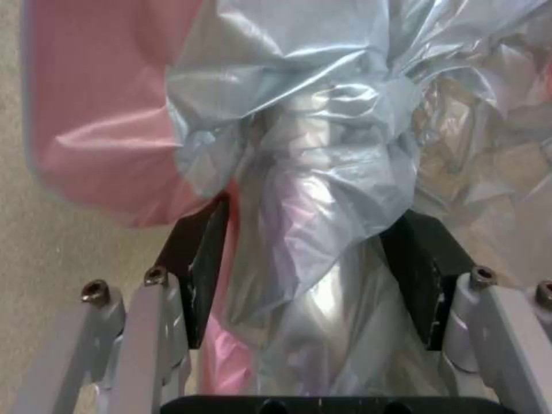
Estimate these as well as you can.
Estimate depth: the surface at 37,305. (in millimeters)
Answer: roughly 289 mm
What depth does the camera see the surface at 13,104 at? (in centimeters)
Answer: roughly 30.6 cm
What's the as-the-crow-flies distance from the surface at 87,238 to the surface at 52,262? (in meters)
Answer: roughly 0.036 m
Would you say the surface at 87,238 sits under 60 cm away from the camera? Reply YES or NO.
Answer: YES
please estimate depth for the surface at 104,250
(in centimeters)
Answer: roughly 30.9 cm
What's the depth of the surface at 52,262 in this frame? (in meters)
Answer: roughly 0.296 m
